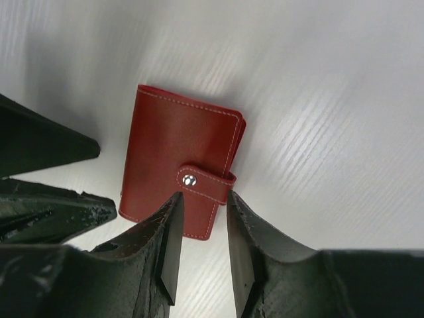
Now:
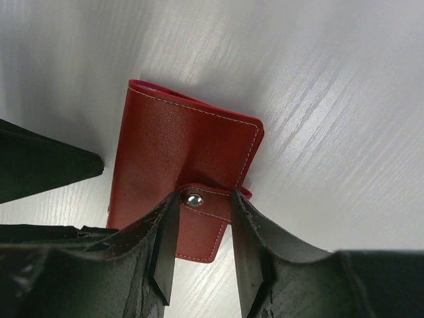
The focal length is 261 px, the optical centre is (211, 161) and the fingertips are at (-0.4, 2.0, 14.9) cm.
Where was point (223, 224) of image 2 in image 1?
[215, 204]
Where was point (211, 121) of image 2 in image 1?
[202, 114]
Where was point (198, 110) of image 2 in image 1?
[190, 105]
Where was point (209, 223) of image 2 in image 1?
[203, 202]
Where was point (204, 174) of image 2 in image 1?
[198, 156]
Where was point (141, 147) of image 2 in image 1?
[147, 138]
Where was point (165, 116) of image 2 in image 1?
[166, 112]
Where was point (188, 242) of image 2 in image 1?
[186, 219]
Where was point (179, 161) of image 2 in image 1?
[176, 145]
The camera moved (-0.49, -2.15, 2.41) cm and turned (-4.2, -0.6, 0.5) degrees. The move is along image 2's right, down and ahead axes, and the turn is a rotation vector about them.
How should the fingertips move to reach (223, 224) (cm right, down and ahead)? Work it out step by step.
In image 1: (215, 204)
Lens distortion: small
Without the rotation = (215, 204) rotated by (4.2, 0.6, -0.5) degrees = (218, 185)
Disparity in y = 185 - 224 = -39 px
Pixels from centre = 185 - 161 = 24 px
Depth = (focal length × move down - pixels from centre × move ahead) / disparity = (261 × (-2.15) - 24 × 2.41) / (-39) = (-561.15 - 57.84) / (-39) = -618.99 / (-39) = 15.9 cm
Right of the camera = (x - centre x) × depth / focal length = (223 - 211) × 15.9 / 261 = 0.7 cm
Down from the camera = (y - centre y) × depth / focal length = (224 - 161) × 15.9 / 261 = 3.8 cm
From the fingertips = (right, down, depth) - fingertips = (0.7, 3.8, 15.9) - (-0.4, 2.0, 14.9) = (1.1, 1.8, 1.0) cm
Between the fingers? no
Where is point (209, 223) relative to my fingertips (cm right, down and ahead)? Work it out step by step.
In image 1: (203, 202)
Lens distortion: small
Without the rotation = (203, 202) rotated by (4.2, 0.6, -0.5) degrees = (206, 183)
Disparity in y = 183 - 223 = -40 px
Pixels from centre = 183 - 161 = 22 px
Depth = (focal length × move down - pixels from centre × move ahead) / disparity = (261 × (-2.15) - 22 × 2.41) / (-40) = (-561.15 - 53.02) / (-40) = -614.17 / (-40) = 15.4 cm
Right of the camera = (x - centre x) × depth / focal length = (209 - 211) × 15.4 / 261 = -0.1 cm
Down from the camera = (y - centre y) × depth / focal length = (223 - 161) × 15.4 / 261 = 3.7 cm
From the fingertips = (right, down, depth) - fingertips = (-0.1, 3.7, 15.4) - (-0.4, 2.0, 14.9) = (0.3, 1.7, 0.5) cm
Between the fingers? maybe
